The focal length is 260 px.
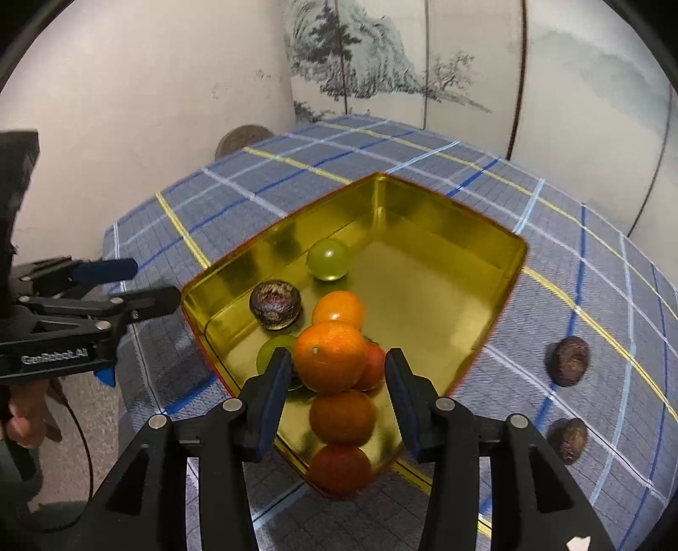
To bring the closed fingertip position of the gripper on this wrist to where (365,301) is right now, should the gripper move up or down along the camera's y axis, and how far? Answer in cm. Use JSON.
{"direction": "up", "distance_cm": 2.5}

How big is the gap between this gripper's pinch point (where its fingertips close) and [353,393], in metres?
0.02

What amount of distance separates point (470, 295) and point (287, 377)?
175 millimetres

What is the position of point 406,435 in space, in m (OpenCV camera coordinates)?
(0.022, 0.048, 0.072)

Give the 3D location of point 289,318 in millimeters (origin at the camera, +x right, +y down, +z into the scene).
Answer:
(-35, 23, 191)

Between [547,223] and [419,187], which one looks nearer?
[419,187]

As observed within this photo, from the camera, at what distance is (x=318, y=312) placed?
0.17 m

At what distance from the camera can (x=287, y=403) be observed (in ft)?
0.53

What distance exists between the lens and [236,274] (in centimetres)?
20.1

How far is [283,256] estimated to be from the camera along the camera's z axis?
0.763ft

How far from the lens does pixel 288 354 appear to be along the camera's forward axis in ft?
0.36

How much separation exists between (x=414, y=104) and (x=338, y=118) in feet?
1.94

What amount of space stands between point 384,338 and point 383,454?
0.08m

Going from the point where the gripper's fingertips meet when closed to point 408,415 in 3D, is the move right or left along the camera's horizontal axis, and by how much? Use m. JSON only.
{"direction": "right", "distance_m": 0.022}

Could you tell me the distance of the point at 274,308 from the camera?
0.607ft

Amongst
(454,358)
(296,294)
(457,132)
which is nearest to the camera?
(454,358)

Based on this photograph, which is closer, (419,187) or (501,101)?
(419,187)

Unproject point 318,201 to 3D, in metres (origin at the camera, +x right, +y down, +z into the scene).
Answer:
(-0.016, -0.078, 0.227)

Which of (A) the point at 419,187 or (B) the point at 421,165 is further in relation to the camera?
(B) the point at 421,165

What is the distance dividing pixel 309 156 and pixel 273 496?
1.569 feet

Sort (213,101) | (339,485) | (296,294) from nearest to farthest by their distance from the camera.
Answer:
(339,485), (296,294), (213,101)

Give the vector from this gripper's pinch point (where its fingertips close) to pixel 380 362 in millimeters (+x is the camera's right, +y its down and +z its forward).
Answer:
(26, 9, 23)

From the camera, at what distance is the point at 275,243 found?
21.7 cm

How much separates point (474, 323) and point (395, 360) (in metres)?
0.12

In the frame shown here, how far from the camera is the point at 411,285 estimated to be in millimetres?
218

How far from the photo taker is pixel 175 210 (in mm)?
353

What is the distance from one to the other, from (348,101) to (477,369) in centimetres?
148.4
